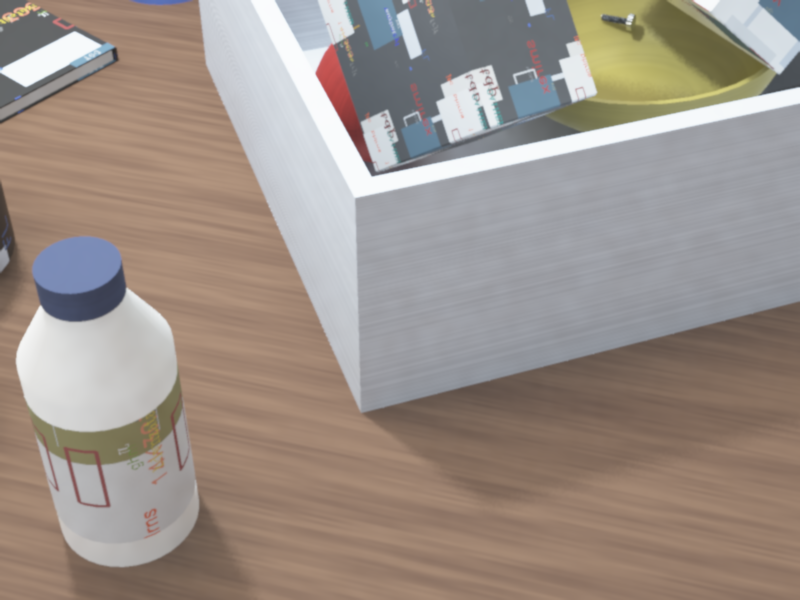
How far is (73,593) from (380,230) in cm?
18.4

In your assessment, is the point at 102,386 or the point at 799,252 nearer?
the point at 102,386

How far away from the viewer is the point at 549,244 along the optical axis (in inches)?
21.73

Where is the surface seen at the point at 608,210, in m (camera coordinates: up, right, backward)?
(0.037, 0.087, -0.551)

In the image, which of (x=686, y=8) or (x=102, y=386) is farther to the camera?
(x=686, y=8)

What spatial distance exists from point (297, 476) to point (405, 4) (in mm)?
212

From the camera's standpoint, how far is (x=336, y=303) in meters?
0.58

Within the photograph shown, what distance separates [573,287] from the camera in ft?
1.89

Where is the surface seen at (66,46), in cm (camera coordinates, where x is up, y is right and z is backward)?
(15.1, -19.9, -78.6)

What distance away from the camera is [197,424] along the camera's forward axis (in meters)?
0.58

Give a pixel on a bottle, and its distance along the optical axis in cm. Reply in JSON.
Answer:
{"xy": [107, 408], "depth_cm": 46.0}

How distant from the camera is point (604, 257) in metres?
0.57

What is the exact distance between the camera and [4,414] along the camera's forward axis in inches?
22.84

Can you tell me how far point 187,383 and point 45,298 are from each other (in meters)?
0.15

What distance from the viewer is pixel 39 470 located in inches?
21.91

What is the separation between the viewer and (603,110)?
656 mm

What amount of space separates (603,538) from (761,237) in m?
0.16

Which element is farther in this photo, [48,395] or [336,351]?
[336,351]
